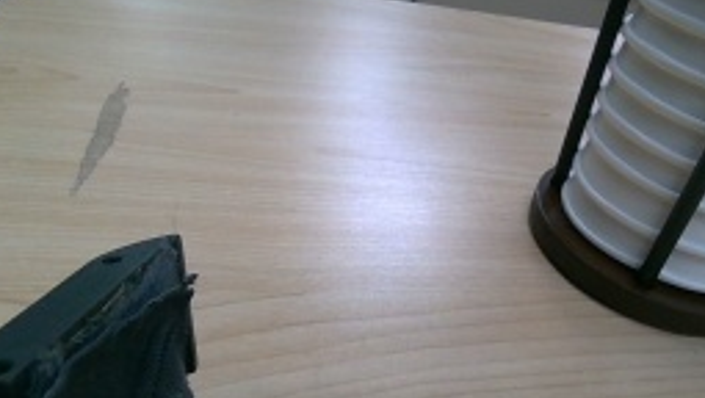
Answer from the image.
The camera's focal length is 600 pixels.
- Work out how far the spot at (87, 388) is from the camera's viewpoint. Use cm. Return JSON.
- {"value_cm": 6.8}
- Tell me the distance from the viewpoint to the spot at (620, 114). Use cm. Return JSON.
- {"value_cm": 20.4}
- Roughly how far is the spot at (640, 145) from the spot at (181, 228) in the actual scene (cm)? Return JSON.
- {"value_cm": 16.0}
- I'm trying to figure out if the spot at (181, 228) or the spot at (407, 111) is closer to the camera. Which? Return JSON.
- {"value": "spot at (181, 228)"}
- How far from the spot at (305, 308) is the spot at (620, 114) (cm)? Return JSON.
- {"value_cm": 12.7}
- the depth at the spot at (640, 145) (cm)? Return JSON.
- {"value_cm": 19.4}
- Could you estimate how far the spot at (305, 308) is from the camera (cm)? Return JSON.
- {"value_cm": 19.2}
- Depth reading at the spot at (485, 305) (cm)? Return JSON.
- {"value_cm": 20.4}
